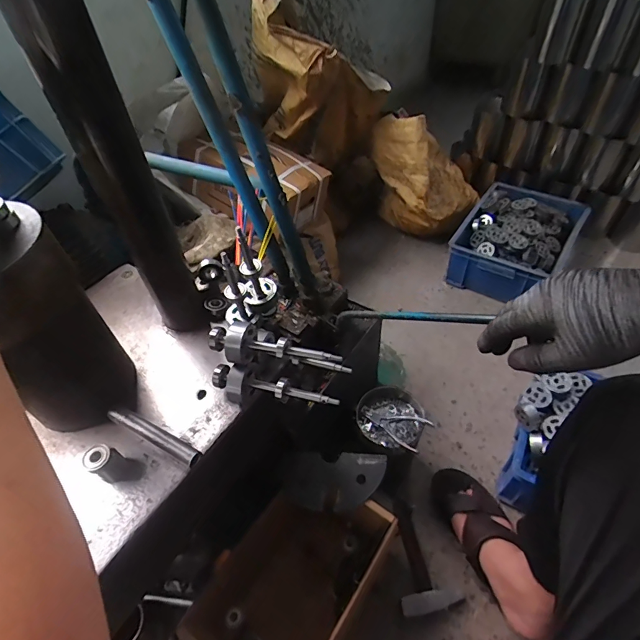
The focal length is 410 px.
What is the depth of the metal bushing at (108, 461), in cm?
46.5
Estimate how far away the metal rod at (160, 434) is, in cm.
49.6
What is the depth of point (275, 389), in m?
0.487
